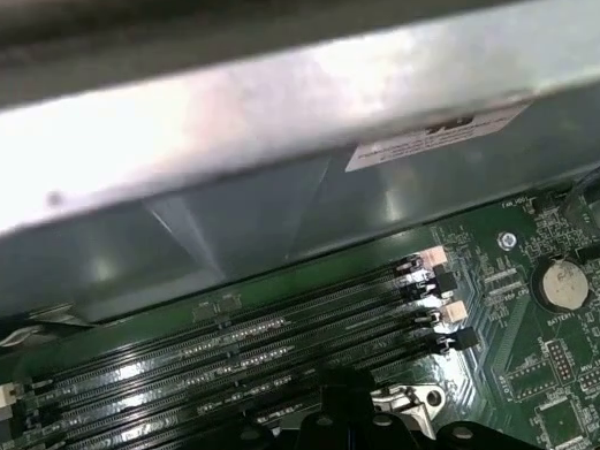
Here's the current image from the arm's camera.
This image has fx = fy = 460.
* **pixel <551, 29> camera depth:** 3.0 cm
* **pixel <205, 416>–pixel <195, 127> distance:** 15.7 cm
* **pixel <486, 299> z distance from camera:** 18.1 cm
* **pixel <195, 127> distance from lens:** 2.6 cm
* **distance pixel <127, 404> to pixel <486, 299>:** 14.0 cm
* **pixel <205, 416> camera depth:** 16.2 cm
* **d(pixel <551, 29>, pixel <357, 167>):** 4.9 cm
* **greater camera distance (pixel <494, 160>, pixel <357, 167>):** pixel <494, 160>
